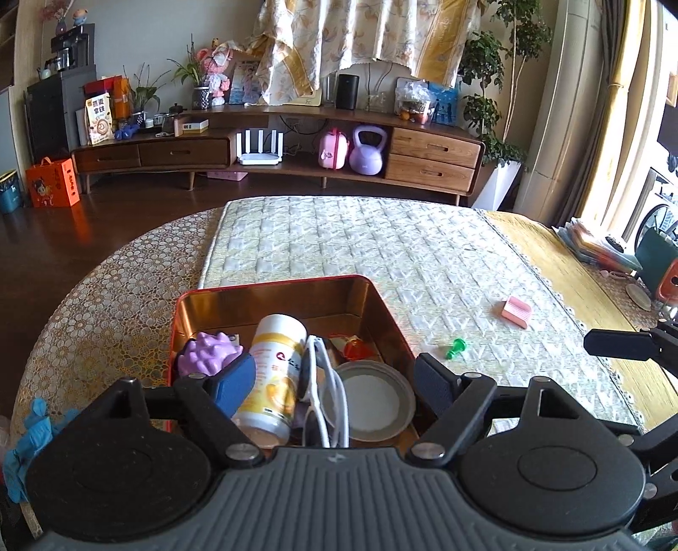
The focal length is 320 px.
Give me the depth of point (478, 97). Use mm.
1483 mm
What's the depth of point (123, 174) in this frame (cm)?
180.1 cm
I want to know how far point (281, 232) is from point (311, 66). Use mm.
1428 mm
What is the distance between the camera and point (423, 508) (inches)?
1.6 in
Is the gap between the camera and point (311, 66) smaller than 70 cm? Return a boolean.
False
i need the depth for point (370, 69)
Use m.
1.534 m
